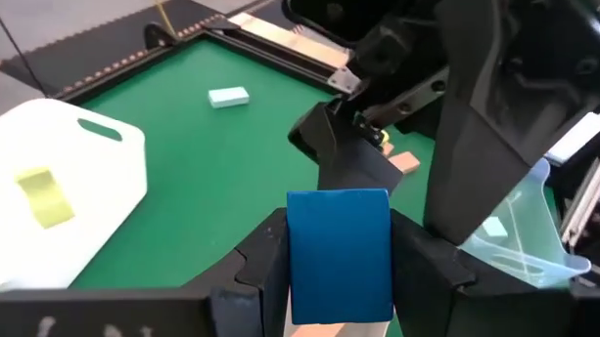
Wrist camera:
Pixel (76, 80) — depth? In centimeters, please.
182.6 cm

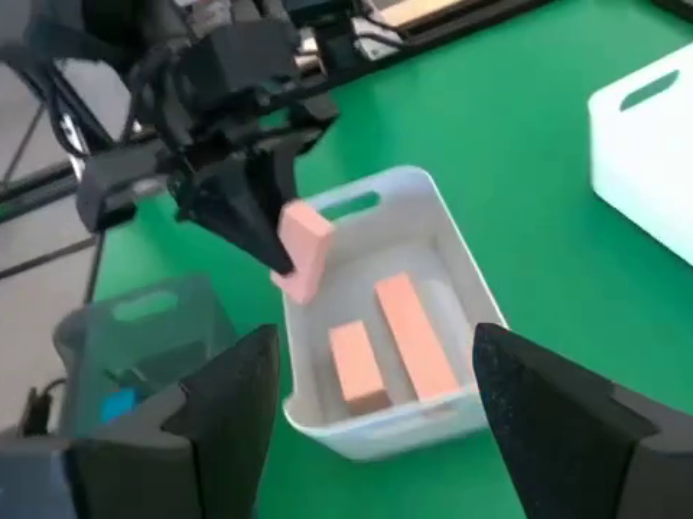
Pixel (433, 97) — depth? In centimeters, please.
54.8 cm

